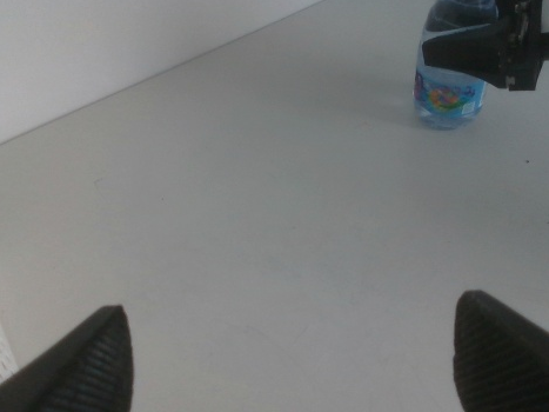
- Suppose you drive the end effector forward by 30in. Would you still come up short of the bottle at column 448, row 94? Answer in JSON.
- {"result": false}
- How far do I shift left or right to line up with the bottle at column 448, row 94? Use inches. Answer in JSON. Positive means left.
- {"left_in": -5.8}
